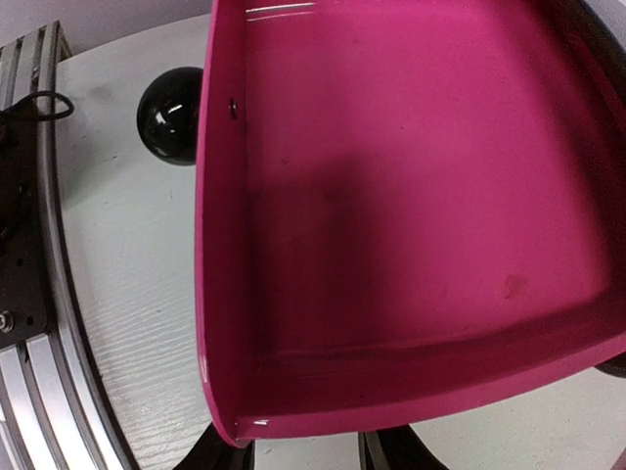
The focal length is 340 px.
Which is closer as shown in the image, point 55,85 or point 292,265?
point 292,265

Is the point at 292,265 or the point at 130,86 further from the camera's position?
the point at 130,86

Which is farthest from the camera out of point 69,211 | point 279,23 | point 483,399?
point 69,211

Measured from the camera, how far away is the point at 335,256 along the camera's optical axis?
124mm

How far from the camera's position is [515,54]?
0.148 metres

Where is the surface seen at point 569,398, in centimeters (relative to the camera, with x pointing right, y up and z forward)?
(23.0, -14.1, 20.8)

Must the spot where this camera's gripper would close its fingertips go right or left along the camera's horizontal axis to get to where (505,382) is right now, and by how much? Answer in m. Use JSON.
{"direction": "right", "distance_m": 0.045}

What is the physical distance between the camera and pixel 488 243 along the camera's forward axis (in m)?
0.123

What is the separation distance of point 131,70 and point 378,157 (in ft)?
0.808

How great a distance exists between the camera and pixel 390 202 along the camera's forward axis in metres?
0.129

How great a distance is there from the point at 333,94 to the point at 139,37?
0.249 meters

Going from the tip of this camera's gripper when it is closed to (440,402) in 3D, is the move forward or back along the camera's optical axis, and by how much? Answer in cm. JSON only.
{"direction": "back", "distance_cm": 3.1}

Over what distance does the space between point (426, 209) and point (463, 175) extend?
0.025 meters

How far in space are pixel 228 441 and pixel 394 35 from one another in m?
0.189

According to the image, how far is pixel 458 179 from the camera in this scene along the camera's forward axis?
0.431 feet

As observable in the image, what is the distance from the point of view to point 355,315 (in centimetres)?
11.7

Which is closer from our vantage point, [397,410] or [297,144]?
[397,410]

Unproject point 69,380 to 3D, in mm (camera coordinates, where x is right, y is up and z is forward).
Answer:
(-145, -88, 158)

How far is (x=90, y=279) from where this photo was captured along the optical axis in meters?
0.189

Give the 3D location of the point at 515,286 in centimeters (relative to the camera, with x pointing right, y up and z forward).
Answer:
(8.5, -2.0, 11.8)

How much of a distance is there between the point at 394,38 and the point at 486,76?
53 mm

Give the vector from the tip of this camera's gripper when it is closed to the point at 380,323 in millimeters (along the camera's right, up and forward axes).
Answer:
(26, 20, 22)

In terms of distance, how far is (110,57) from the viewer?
0.824ft

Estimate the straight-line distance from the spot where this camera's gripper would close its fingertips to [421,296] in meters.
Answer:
0.056

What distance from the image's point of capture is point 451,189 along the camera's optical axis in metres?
0.130

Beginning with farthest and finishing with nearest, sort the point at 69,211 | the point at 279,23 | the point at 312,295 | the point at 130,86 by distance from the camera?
1. the point at 130,86
2. the point at 69,211
3. the point at 279,23
4. the point at 312,295

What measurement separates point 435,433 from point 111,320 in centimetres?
22.5
